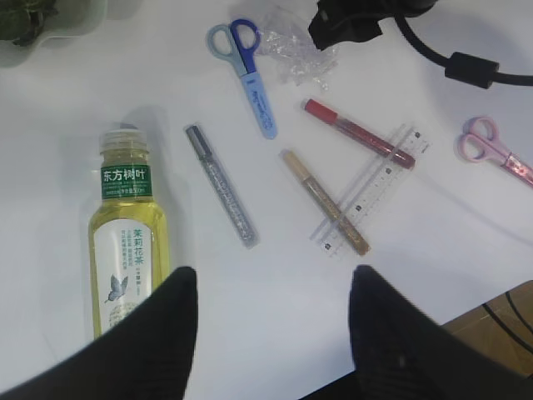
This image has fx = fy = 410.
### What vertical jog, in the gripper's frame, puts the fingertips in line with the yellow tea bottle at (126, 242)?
8.7 cm down

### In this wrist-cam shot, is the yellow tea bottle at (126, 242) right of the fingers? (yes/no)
No

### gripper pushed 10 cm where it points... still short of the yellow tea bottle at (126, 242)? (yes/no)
Yes

